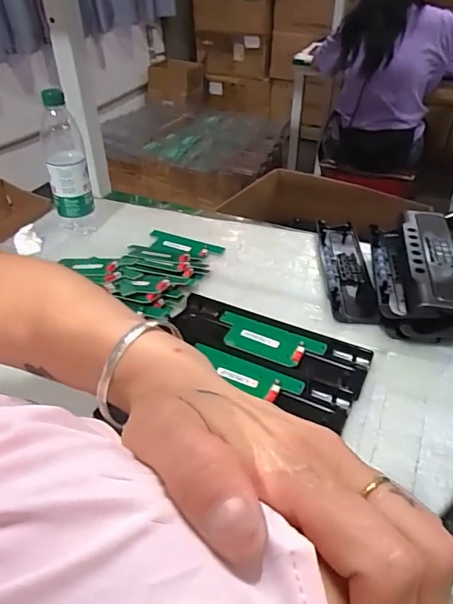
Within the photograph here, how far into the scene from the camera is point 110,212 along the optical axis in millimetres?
888

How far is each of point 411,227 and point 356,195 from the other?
3.258ft

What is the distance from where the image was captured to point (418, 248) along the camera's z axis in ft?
1.946

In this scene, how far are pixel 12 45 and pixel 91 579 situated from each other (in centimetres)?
236.1

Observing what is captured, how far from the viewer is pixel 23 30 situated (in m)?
2.014

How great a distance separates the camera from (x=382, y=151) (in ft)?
5.515

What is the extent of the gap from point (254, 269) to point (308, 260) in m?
0.088

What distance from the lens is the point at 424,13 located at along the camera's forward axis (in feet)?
4.769

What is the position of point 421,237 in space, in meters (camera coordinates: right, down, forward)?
(0.265, -0.088, 0.616)

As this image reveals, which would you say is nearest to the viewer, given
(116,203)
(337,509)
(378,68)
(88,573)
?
(88,573)

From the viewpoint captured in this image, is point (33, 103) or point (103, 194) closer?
point (103, 194)

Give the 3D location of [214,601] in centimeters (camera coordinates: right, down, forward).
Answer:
(-0.3, 6.8, 10.4)

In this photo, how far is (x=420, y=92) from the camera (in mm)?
1523

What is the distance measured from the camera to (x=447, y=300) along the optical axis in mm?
506

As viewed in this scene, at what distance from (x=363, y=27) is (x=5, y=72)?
1.522 m

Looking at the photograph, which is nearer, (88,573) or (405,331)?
(88,573)

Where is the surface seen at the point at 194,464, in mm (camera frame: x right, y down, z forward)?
(-8, 43, 120)

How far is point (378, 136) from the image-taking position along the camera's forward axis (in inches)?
63.40

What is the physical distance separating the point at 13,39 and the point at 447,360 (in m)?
2.177

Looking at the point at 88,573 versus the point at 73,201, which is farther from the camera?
the point at 73,201

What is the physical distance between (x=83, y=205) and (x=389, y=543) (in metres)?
0.729

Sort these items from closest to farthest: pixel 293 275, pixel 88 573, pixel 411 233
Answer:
pixel 88 573 → pixel 411 233 → pixel 293 275

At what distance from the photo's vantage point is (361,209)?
1.584 meters
